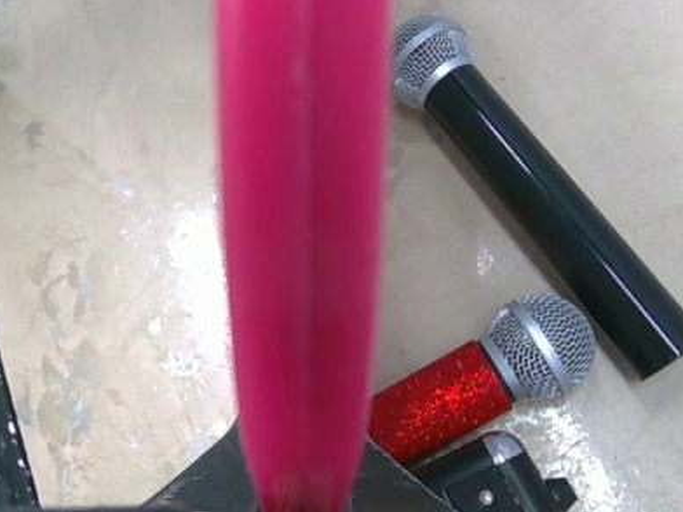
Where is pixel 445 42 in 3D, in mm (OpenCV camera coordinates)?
(55, -113, 378)

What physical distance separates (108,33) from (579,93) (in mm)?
324

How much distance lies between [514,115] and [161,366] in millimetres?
245

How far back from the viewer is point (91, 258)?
43.9 cm

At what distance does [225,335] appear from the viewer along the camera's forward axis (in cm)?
40.2

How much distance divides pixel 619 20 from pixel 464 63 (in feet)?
0.333

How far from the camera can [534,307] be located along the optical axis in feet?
1.049

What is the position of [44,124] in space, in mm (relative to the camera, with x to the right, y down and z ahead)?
(-211, -93, 485)

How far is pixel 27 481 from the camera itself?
397mm

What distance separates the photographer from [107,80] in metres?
0.484

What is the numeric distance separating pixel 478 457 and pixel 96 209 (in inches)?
11.69

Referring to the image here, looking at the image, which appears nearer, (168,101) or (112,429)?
(112,429)

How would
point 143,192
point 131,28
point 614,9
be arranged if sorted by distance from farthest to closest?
point 131,28 → point 143,192 → point 614,9

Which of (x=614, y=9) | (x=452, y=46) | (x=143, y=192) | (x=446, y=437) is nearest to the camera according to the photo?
(x=446, y=437)

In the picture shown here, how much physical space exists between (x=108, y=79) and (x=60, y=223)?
0.359ft

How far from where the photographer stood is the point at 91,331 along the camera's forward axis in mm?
421

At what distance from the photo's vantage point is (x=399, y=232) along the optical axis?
394mm

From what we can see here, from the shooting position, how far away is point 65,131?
0.478m

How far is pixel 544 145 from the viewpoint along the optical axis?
365 millimetres

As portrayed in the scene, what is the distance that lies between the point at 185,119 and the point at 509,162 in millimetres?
217

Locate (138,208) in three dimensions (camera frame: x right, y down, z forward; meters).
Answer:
(-0.132, -0.031, 0.443)

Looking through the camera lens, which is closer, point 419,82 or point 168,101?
point 419,82
